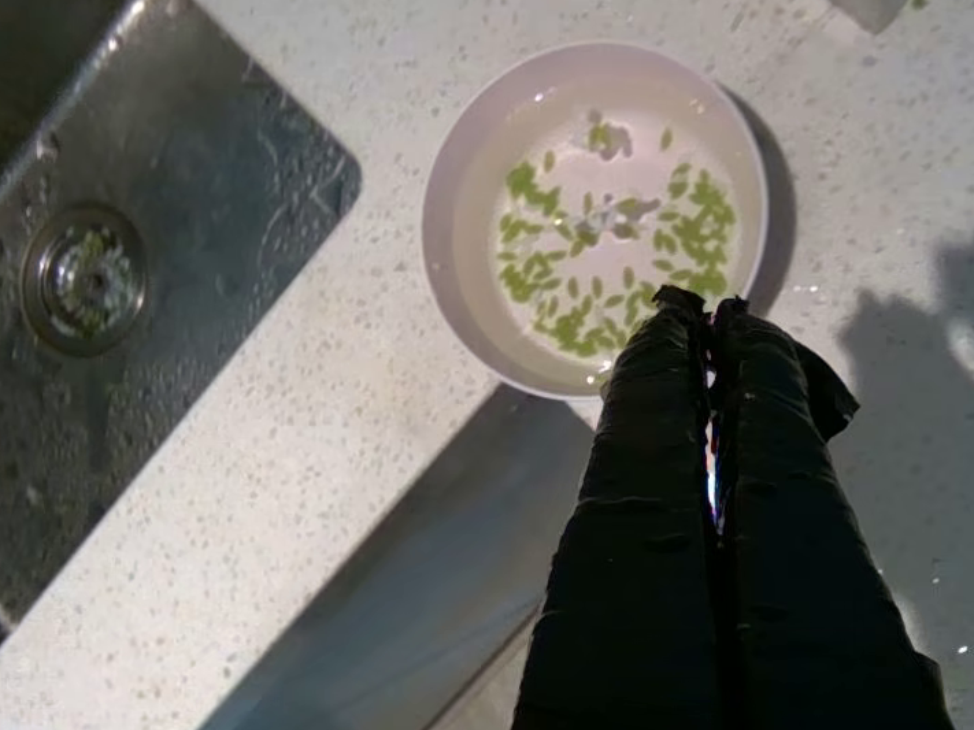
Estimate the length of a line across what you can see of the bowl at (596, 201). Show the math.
True size ≈ 12.3 cm
Endpoints: (440, 308), (735, 107)
Apparent size = √((735 - 440)² + (308 - 107)²) = 357 px
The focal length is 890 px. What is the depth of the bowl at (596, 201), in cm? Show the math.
Depth = focal length × true size / apparent size = 890 × 12.3 / 357 = 30.7 cm
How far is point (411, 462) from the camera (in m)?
0.365
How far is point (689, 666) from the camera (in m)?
0.077
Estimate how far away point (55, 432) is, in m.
0.692
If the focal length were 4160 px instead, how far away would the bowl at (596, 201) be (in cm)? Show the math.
Depth = focal length × true size / apparent size = 4160 × 12.3 / 357 = 143.3 cm
